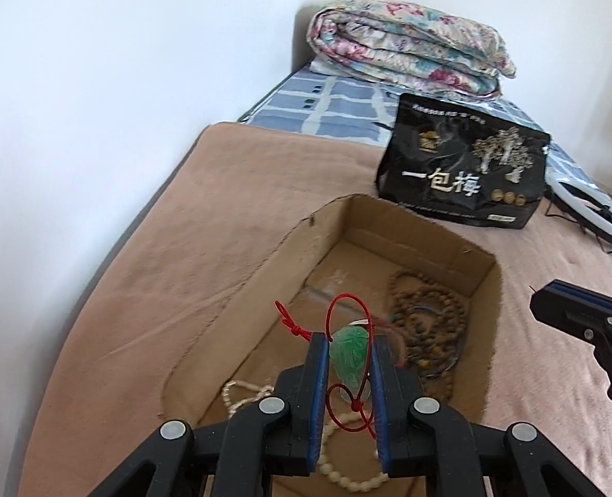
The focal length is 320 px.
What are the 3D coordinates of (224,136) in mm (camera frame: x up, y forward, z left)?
(182, 492, 137)

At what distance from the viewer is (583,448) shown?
16.7cm

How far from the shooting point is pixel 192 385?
0.183 meters

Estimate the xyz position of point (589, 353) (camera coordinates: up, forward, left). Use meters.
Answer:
(-0.119, 0.244, -0.319)

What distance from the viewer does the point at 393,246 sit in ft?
1.045

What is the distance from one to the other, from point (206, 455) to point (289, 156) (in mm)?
459

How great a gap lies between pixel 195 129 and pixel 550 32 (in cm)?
171.1

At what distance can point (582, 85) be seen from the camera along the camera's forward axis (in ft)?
3.569

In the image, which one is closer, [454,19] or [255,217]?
[255,217]

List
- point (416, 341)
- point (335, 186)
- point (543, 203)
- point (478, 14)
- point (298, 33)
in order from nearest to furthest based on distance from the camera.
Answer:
point (416, 341), point (335, 186), point (543, 203), point (298, 33), point (478, 14)

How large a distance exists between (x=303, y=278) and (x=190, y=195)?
201mm

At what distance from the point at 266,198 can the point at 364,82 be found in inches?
30.77

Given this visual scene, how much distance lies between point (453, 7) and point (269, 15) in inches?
40.68

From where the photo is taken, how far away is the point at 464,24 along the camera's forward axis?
78.6 cm

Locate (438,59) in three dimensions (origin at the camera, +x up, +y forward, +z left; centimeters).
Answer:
(65.7, 89.6, -43.0)

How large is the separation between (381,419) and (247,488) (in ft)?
0.128

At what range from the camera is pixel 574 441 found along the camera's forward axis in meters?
0.174

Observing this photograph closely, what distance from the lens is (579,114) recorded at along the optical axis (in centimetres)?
120.1

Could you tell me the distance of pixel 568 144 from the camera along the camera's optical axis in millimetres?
1342

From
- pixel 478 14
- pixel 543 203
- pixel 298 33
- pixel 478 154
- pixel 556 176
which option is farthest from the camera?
pixel 478 14

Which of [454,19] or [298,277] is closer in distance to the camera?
[298,277]

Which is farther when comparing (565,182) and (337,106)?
(337,106)

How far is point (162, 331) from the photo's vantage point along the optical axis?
250 mm
